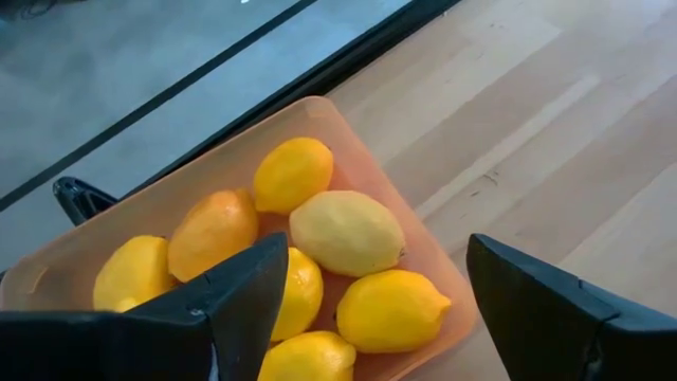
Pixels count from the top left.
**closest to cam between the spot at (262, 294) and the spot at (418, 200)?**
the spot at (262, 294)

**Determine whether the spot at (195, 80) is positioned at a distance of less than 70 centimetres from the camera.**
no

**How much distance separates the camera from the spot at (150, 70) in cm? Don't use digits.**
one hundred sixty-eight centimetres

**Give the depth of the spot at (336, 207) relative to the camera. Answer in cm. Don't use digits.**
twenty-two centimetres

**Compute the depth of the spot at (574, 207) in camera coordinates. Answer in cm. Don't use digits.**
twenty-five centimetres

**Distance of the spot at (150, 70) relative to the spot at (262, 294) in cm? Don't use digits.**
one hundred ninety-four centimetres

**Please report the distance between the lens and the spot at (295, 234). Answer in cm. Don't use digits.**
twenty-three centimetres

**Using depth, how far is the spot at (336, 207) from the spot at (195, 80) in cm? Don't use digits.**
one hundred sixty-three centimetres

